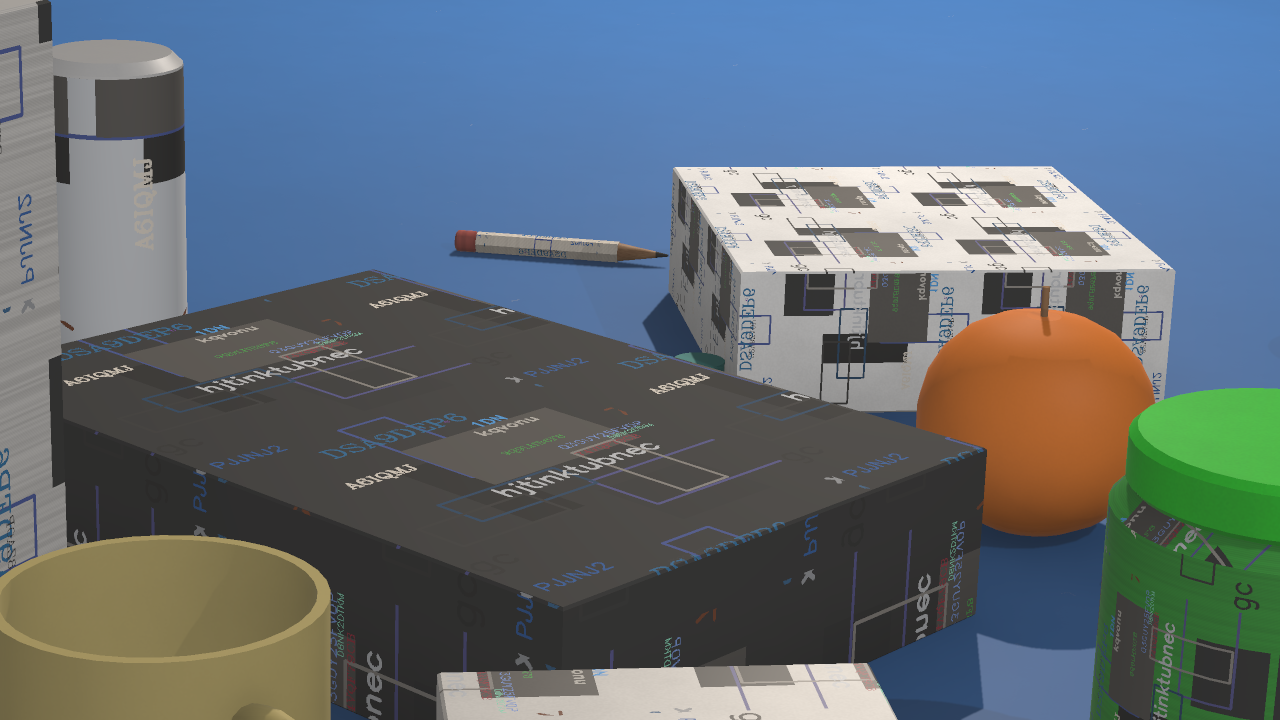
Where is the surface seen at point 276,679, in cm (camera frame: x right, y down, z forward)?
(-8.0, 7.1, 63.4)

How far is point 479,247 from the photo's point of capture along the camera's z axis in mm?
1300

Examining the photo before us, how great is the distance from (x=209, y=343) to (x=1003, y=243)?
13.08 inches

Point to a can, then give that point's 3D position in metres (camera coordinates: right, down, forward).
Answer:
(119, 185), at (-0.187, -0.063, 1.031)

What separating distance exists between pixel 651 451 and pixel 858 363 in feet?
0.77

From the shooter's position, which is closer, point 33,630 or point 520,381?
point 33,630

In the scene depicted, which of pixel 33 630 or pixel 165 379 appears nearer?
pixel 33 630

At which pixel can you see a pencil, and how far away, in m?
[550, 247], 1.295 m

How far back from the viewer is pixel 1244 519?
67.2 cm

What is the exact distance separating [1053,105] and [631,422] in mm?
811

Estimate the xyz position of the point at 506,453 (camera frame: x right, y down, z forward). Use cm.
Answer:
(-4.0, 2.8, 86.8)

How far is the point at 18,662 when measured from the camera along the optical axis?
0.63 metres

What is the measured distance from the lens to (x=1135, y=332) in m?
1.10

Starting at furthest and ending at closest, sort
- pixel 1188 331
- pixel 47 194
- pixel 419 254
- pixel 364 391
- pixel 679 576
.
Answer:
pixel 419 254
pixel 1188 331
pixel 364 391
pixel 679 576
pixel 47 194

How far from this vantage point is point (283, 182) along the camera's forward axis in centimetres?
142.0

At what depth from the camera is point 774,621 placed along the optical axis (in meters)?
0.82

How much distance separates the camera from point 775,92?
1.67 m

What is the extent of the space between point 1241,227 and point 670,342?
358 millimetres

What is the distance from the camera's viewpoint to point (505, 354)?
96.5 cm
